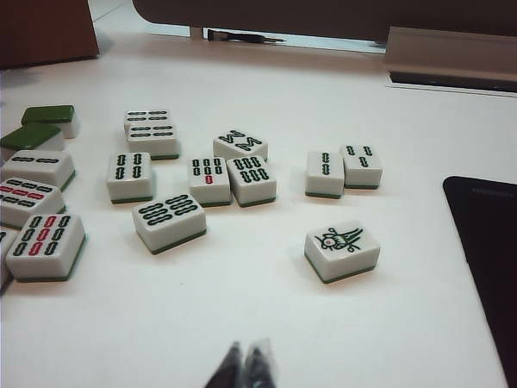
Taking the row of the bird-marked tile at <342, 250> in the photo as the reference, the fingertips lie below it.
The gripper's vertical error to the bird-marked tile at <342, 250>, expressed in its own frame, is 7 cm down.
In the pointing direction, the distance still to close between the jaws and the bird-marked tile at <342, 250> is 15 cm.
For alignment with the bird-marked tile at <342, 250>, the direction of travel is right.
